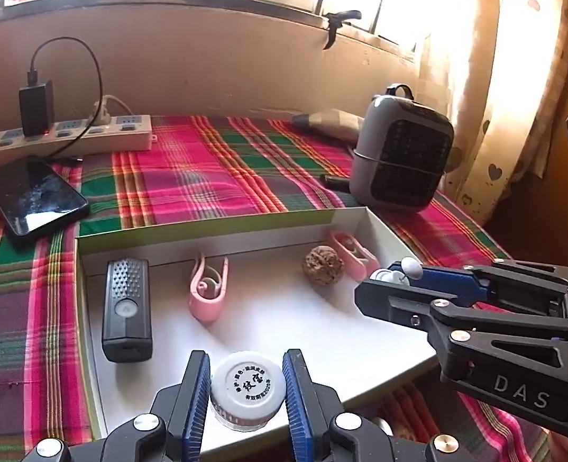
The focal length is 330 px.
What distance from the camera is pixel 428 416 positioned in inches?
6.82

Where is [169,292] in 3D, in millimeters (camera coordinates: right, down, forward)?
(-75, 40, 203)

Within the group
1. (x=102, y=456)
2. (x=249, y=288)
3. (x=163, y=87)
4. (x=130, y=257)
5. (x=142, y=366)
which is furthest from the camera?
(x=163, y=87)

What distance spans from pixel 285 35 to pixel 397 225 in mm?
407

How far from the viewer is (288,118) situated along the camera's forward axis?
0.63 m

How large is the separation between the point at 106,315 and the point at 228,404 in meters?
0.10

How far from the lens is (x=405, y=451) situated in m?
0.07

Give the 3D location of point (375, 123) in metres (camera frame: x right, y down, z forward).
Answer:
(0.098, -0.114, 0.323)

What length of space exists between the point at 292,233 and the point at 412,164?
0.580 feet

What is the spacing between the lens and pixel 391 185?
355 mm

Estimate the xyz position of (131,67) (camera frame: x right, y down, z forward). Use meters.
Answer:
(-0.236, -0.278, 0.446)

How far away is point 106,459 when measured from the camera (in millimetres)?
52

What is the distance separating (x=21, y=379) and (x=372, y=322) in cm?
23.7

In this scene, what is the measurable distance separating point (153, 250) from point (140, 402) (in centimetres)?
10.6

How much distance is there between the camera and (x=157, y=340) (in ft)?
0.56

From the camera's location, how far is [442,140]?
0.34m

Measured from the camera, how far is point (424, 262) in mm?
315

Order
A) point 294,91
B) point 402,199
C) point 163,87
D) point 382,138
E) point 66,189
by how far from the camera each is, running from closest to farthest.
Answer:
point 66,189 < point 382,138 < point 402,199 < point 163,87 < point 294,91

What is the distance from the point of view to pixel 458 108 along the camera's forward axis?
0.48 m

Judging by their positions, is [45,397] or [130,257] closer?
[45,397]

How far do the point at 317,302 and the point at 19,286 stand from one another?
8.53 inches

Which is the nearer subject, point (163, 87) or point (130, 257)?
point (130, 257)

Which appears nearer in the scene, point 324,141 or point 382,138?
point 382,138
